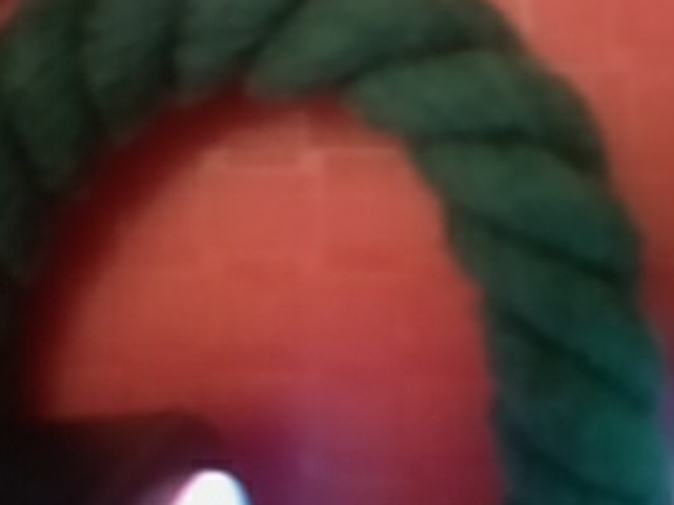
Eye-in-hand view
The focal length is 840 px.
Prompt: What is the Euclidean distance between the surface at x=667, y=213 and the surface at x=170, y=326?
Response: 4.1 centimeters

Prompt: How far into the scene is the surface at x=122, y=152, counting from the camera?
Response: 7.0 centimeters

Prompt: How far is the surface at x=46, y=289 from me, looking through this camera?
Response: 7.2 centimeters

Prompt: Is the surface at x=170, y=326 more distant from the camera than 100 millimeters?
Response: no

